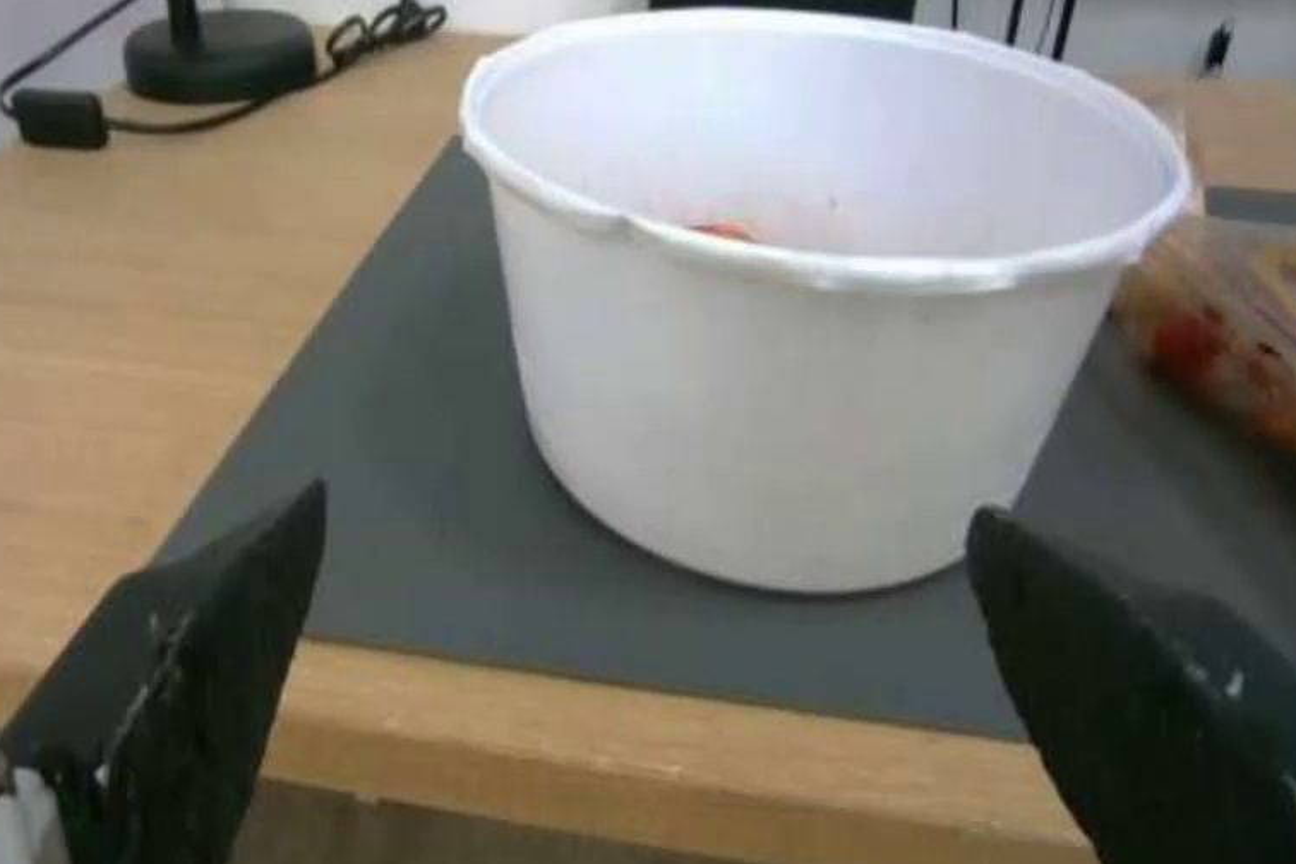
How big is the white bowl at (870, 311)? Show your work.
Real size ≈ 17.0 cm
Edge pixels: (499, 259), (1088, 343)
Size in pixels = √((1088 - 499)² + (343 - 259)²) = 595 px
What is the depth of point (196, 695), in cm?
8.9
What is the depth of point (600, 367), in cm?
24.2
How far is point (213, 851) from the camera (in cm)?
9.3
